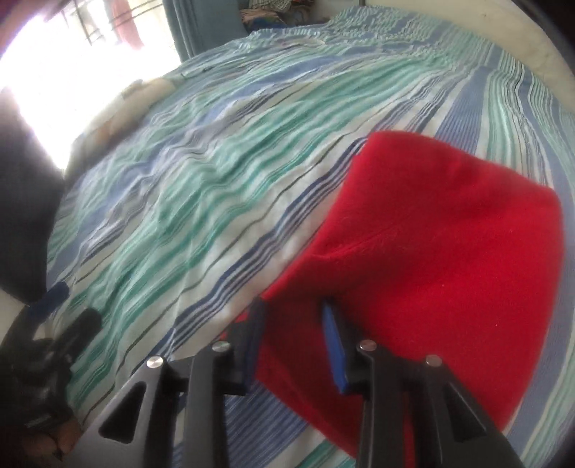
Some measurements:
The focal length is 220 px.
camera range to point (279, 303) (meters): 0.106
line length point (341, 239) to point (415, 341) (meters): 0.062
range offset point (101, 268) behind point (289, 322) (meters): 0.059
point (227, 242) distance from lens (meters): 0.151
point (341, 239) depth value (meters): 0.110
